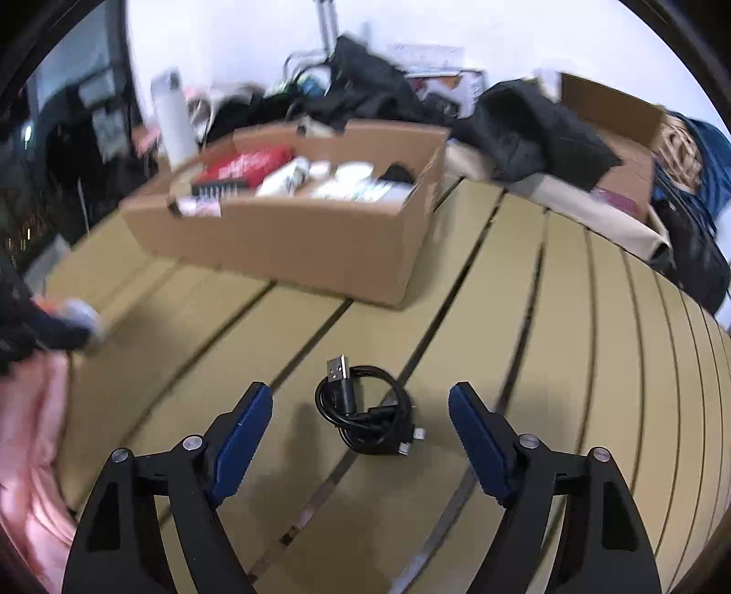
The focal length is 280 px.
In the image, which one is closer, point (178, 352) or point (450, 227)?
point (178, 352)

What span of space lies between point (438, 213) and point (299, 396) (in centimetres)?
21.5

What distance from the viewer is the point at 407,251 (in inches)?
6.48

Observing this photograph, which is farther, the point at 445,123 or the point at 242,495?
the point at 445,123

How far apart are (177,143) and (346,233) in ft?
1.539

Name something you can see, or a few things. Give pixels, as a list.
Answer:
- coiled black USB cable (363, 407)

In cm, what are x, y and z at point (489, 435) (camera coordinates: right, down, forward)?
(4.0, 3.9, 7.6)

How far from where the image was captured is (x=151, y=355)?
164 mm

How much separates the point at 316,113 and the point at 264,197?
0.519m

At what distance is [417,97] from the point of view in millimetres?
565

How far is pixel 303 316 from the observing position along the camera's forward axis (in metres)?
0.182

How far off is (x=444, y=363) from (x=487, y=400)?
0.034m

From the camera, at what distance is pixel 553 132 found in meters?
0.229

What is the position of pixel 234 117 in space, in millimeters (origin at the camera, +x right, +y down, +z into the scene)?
(-336, -513, 563)

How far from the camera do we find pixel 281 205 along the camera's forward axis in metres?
0.137

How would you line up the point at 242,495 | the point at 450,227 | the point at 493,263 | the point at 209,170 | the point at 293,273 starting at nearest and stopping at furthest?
the point at 242,495 → the point at 293,273 → the point at 493,263 → the point at 450,227 → the point at 209,170

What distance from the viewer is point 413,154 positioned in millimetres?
272

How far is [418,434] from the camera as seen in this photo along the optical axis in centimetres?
13.0
